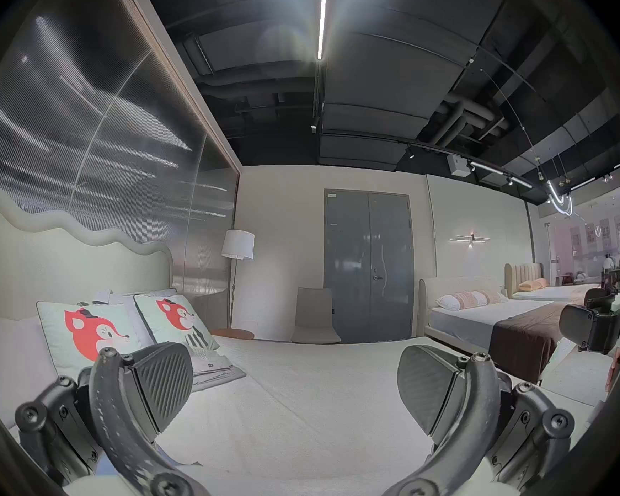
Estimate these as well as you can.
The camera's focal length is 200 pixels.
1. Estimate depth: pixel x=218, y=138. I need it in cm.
209.6 centimetres
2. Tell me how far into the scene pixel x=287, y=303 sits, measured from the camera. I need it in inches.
109.4 inches
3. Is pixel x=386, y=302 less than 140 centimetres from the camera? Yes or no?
No
